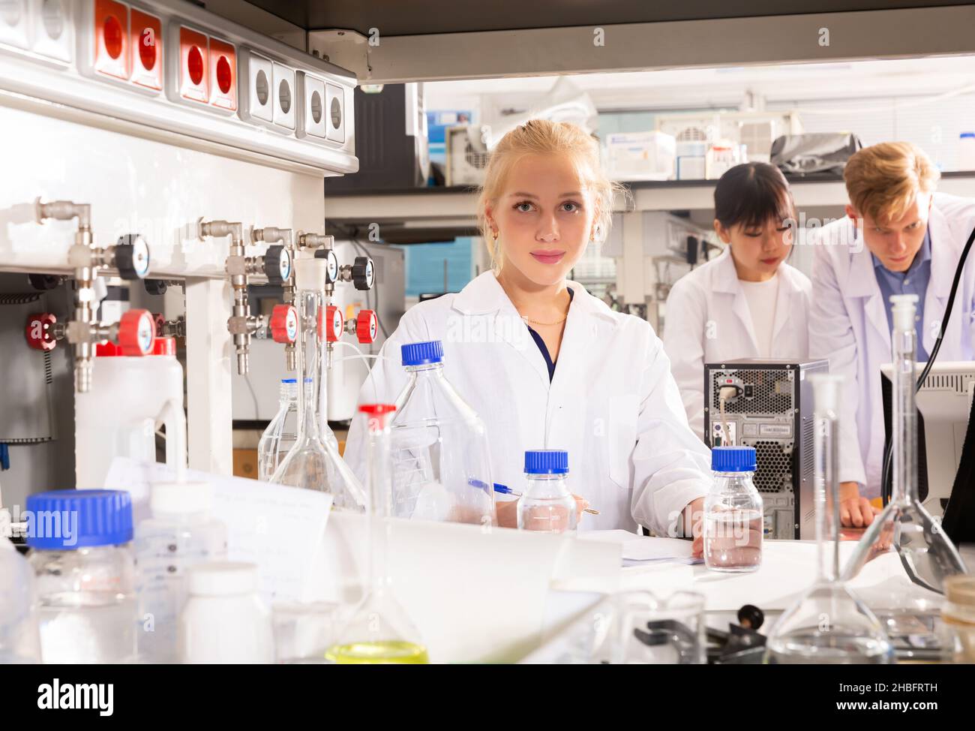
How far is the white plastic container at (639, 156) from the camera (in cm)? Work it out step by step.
Endpoints: (604, 155), (676, 155)
Physical span ≈ 31.0 cm
Span in pixels = 676 − 604 = 72 px
Focal length ≈ 930 px
Depth = focal length × physical span / span in pixels = 930 × 31.0 / 72 = 400.4 cm
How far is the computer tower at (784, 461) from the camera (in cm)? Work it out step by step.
Endpoints: (765, 361), (766, 539)
Physical span ≈ 38.1 cm
Span in pixels = √((766 − 765)² + (539 − 361)²) = 178 px
Depth = focal length × physical span / span in pixels = 930 × 38.1 / 178 = 199.1 cm
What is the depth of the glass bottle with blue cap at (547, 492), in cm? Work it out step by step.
Endpoints: (547, 450), (547, 532)
Physical span ≈ 10.5 cm
Span in pixels = 532 − 450 = 82 px
Depth = focal length × physical span / span in pixels = 930 × 10.5 / 82 = 119.1 cm
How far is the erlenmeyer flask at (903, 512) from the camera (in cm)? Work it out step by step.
Endpoints: (908, 294), (852, 579)
Physical span ≈ 23.7 cm
Span in pixels = √((908 − 852)² + (579 − 294)²) = 290 px
Depth = focal length × physical span / span in pixels = 930 × 23.7 / 290 = 76.0 cm
